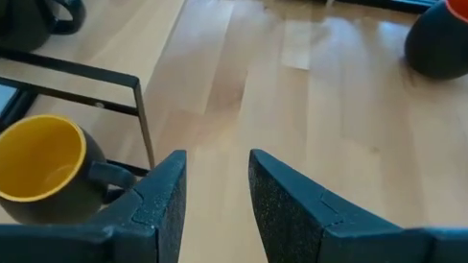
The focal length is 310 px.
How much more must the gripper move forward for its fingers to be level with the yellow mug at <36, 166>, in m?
The yellow mug at <36, 166>: 0.182 metres.
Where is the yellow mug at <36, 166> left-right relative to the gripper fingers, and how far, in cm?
16.7 centimetres to the left, more or less.
